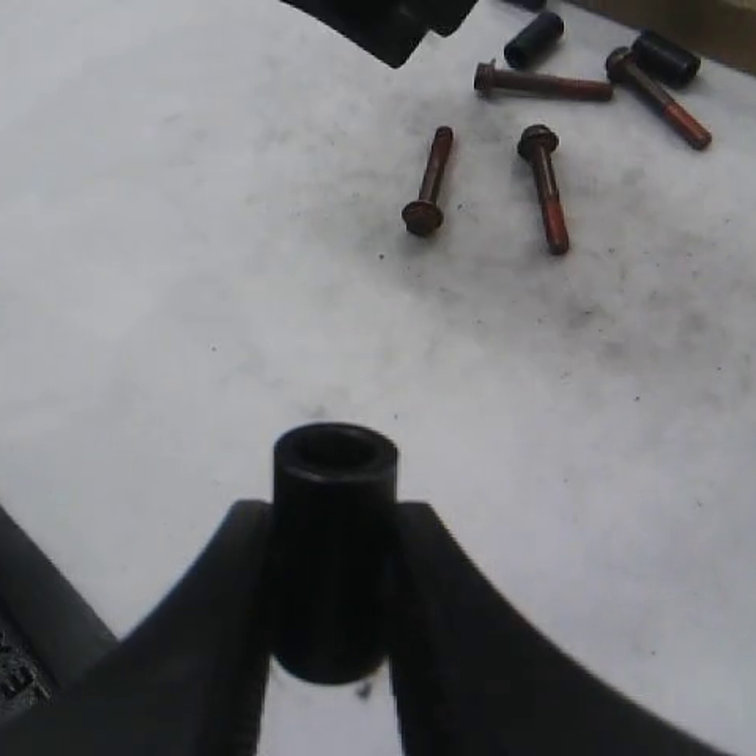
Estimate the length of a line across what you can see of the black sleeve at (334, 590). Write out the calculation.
True size ≈ 3.7 cm
Edge pixels: (334, 424), (334, 684)
Size in the image = 684 - 424 = 260 px
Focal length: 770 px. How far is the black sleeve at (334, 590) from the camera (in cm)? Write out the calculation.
Distance from the camera = focal length · true size / size in the image = 770 · 3.7 / 260 = 11.0 cm
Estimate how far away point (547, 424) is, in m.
0.33
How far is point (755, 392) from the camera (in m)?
0.33
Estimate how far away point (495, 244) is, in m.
0.39
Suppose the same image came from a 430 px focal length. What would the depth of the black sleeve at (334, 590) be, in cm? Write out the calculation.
Distance from the camera = focal length · true size / size in the image = 430 · 3.7 / 260 = 6.1 cm
